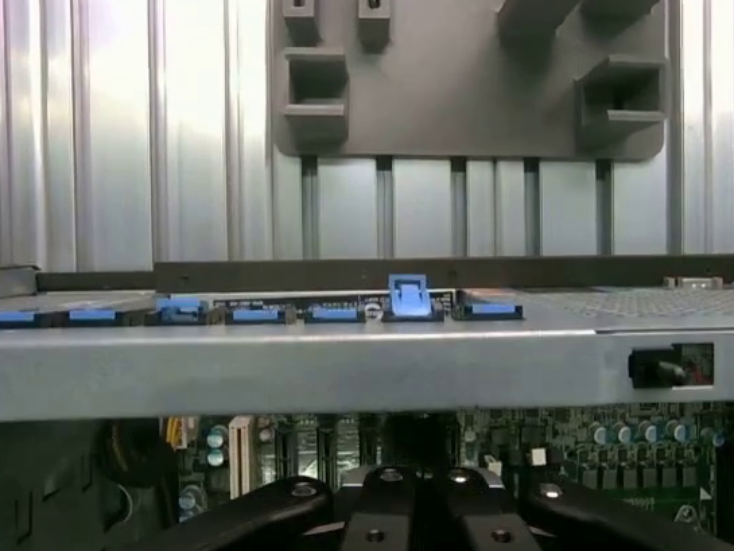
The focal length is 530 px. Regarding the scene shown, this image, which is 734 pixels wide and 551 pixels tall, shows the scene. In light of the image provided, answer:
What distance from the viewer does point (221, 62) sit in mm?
279

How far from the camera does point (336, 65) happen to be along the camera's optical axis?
0.242m

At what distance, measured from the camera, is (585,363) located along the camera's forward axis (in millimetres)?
114

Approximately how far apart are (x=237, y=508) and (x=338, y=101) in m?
0.213

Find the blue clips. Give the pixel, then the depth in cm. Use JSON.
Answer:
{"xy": [410, 302], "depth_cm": 14.5}

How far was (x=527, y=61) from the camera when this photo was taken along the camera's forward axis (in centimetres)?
27.5

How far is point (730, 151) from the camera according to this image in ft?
0.927

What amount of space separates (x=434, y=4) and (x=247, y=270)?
0.169 m

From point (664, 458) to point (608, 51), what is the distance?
0.215 meters

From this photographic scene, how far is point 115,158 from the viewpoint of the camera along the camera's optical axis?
0.279m

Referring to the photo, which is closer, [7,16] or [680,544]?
[680,544]

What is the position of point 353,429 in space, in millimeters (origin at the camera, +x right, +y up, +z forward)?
(-6, -76, 265)

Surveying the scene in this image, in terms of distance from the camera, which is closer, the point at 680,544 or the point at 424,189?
the point at 680,544

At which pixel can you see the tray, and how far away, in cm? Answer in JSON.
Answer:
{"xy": [459, 88], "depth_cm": 27.6}

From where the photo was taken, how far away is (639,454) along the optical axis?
0.264m

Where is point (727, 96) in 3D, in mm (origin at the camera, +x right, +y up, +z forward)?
(201, 100, 282)

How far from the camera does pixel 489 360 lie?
4.49 inches

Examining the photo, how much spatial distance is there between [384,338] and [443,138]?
0.617 ft

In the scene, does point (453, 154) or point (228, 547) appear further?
point (453, 154)
